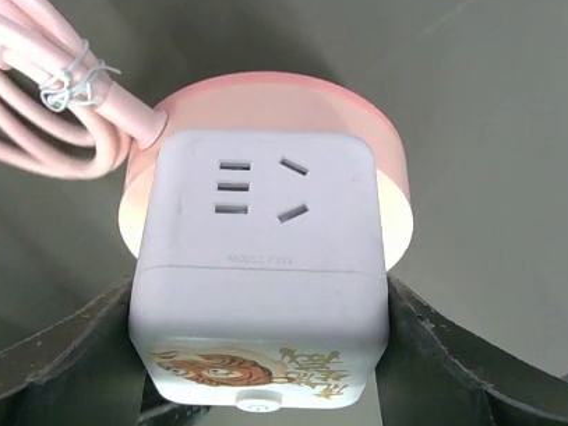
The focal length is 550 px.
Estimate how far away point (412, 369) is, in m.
0.100
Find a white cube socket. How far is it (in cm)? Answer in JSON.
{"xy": [258, 298], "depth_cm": 11.4}
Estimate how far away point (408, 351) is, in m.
0.103
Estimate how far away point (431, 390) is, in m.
0.088
